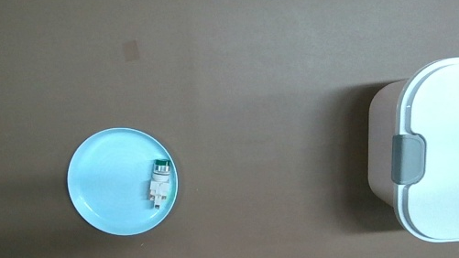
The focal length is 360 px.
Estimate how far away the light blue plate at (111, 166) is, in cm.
61.1
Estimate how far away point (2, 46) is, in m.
0.568
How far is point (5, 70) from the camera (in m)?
0.576
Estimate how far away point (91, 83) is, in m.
0.579
